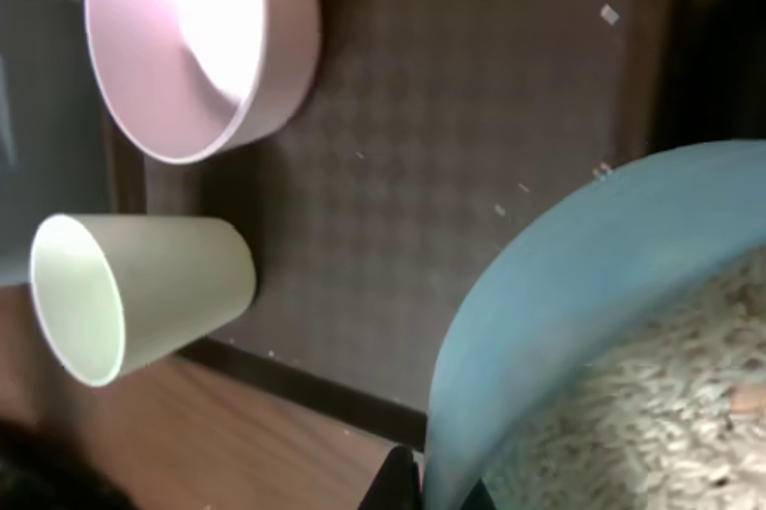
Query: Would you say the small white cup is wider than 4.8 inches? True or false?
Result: False.
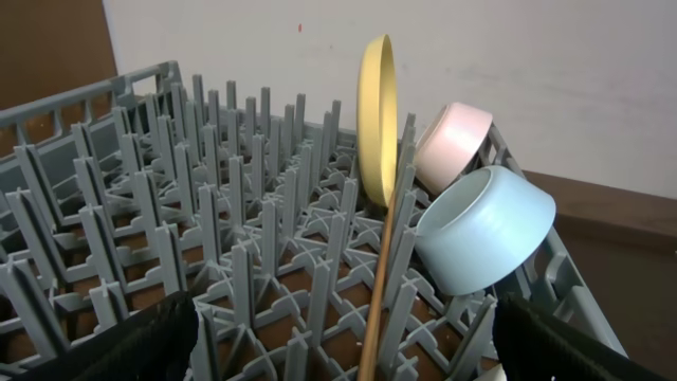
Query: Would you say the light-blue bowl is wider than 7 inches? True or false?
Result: False.
